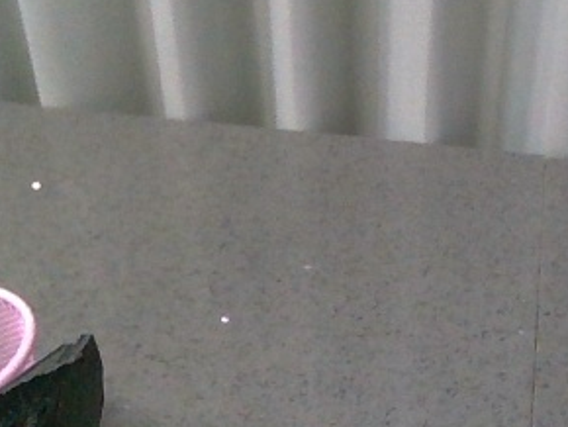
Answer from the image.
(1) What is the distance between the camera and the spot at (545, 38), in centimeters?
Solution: 62.5 cm
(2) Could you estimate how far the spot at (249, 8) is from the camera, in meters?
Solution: 0.721 m
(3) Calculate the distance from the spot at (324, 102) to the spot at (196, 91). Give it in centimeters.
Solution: 12.4 cm
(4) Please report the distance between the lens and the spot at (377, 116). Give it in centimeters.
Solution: 72.1 cm
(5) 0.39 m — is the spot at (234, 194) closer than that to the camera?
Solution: no
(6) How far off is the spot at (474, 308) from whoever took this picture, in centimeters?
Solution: 48.9 cm
